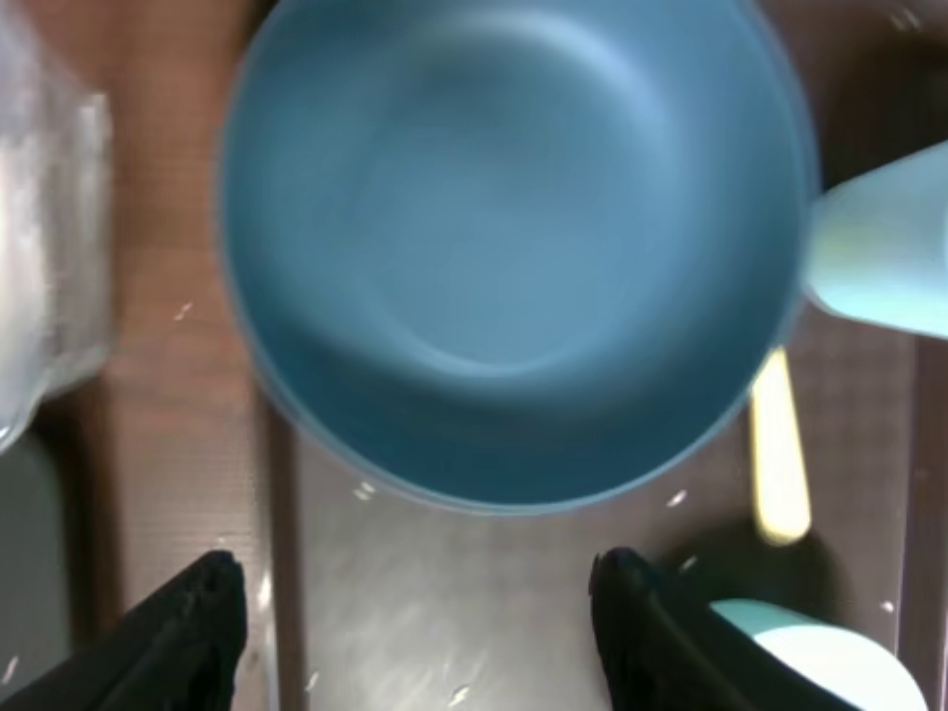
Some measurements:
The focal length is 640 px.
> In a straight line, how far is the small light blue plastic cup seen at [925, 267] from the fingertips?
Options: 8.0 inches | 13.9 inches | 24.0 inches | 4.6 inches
8.0 inches
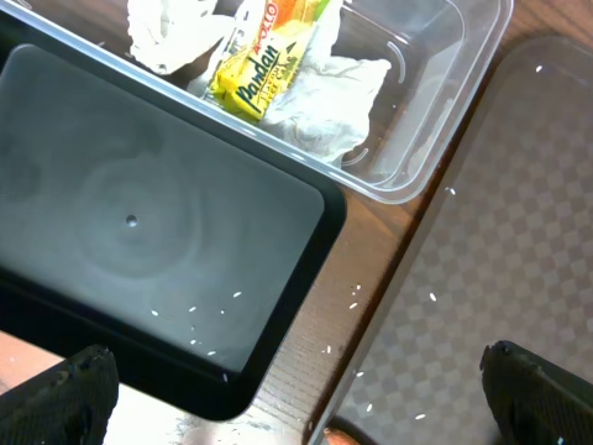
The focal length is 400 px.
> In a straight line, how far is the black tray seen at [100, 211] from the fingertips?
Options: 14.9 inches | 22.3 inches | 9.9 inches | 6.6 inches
9.9 inches
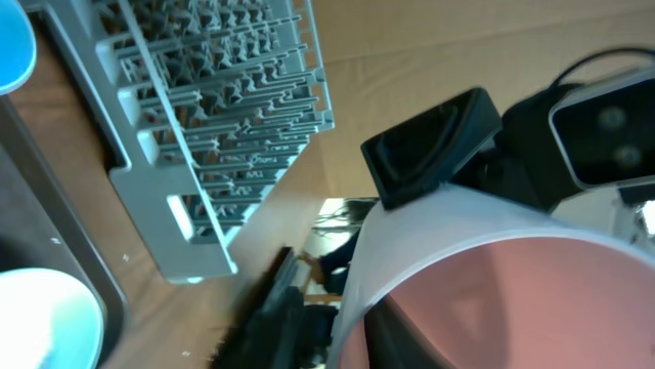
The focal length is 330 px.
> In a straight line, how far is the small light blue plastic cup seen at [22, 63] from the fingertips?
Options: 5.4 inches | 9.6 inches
9.6 inches
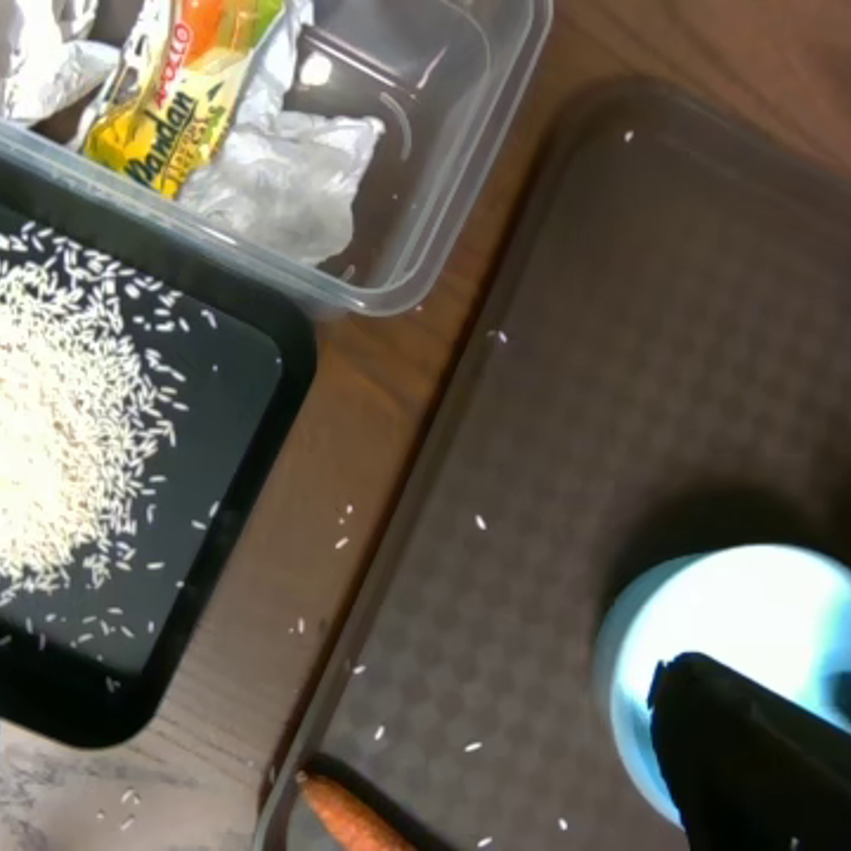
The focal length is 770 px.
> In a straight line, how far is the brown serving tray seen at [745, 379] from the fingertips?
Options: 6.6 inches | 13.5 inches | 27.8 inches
13.5 inches
